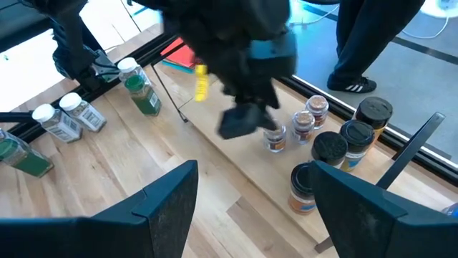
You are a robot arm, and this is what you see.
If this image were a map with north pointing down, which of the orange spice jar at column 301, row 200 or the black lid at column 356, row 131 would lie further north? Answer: the orange spice jar
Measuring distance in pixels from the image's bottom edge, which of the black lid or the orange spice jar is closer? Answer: the orange spice jar
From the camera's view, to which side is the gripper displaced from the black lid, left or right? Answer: left
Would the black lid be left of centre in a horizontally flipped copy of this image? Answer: yes
